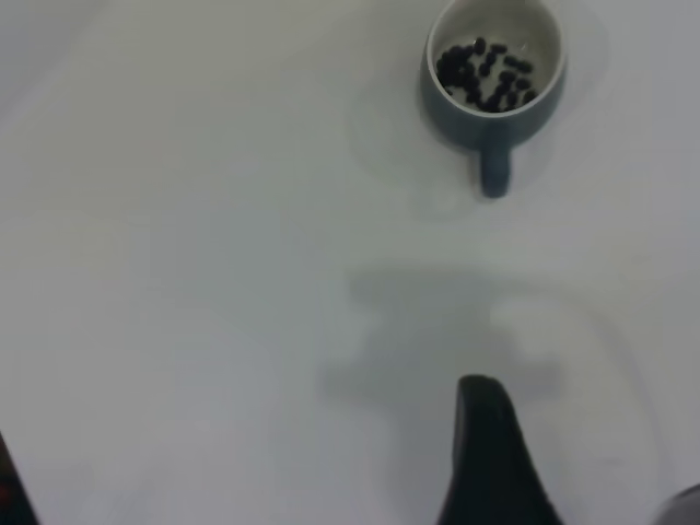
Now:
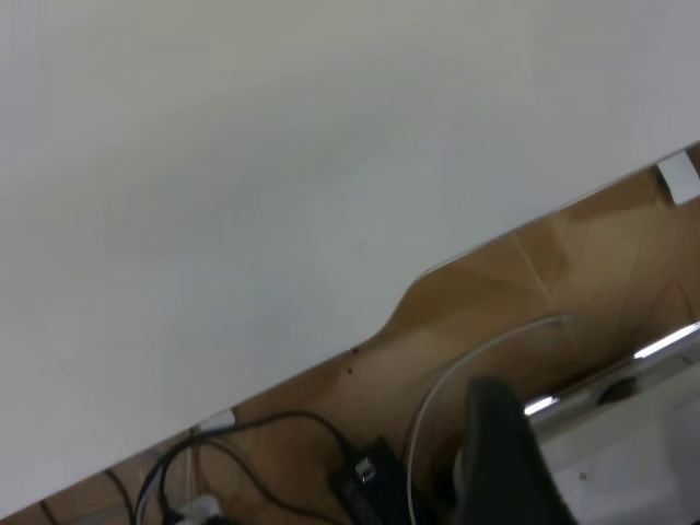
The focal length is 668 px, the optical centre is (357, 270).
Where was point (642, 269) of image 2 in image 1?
out of view
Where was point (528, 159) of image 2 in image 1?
out of view
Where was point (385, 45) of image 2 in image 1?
[642, 276]
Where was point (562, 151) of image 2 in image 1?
out of view
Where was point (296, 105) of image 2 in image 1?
[547, 338]
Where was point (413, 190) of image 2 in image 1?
[670, 430]
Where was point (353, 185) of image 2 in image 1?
[606, 422]
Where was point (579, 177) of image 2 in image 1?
out of view
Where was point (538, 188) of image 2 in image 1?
out of view
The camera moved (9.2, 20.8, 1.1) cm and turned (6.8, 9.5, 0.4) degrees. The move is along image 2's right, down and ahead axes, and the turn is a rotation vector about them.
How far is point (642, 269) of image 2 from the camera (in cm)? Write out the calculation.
Same point in image 1: out of view, so can't triangulate
Depth by eye ≈ 118.8 cm
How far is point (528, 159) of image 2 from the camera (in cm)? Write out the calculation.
Same point in image 1: out of view, so can't triangulate
Depth by eye ≈ 44.5 cm
